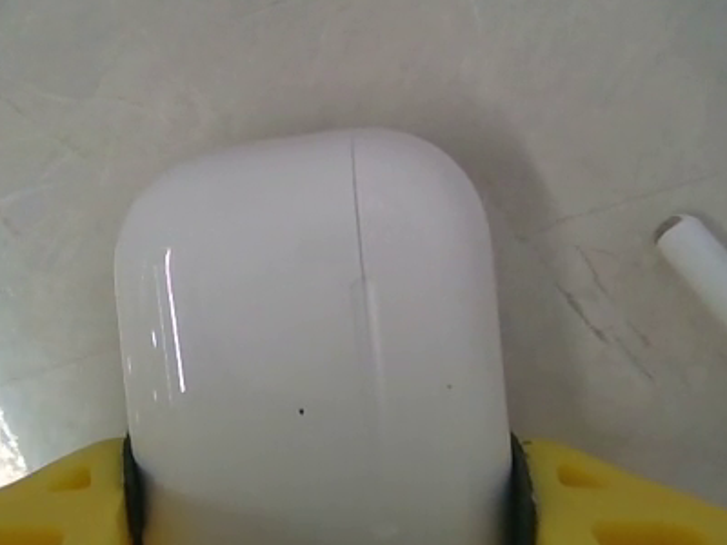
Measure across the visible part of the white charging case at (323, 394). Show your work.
Real size ≈ 4.2 cm
Endpoints: (129, 413), (502, 377)
Apparent size = √((502 - 129)² + (413 - 377)²) = 375 px
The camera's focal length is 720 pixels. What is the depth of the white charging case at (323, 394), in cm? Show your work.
Depth = focal length · real size / apparent size = 720 · 4.2 / 375 = 8.1 cm
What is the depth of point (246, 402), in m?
0.075
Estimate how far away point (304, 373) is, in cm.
7.5
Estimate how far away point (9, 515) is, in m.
0.072
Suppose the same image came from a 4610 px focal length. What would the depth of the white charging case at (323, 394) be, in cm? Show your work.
Depth = focal length · real size / apparent size = 4610 · 4.2 / 375 = 51.6 cm
